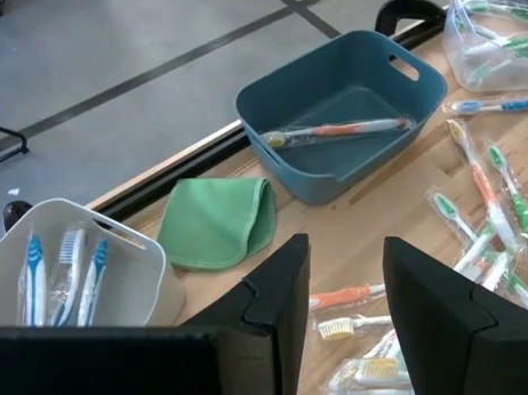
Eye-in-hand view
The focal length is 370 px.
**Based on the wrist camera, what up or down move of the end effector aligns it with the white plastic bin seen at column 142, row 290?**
Down 0.146 metres

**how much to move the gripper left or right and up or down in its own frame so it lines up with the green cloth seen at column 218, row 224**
Left 0.103 metres, then down 0.101 metres

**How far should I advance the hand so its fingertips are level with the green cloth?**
Around 0.240 metres

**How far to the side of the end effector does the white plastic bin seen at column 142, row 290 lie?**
Left 0.167 metres

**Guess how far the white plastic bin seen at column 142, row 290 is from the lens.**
Around 0.341 metres

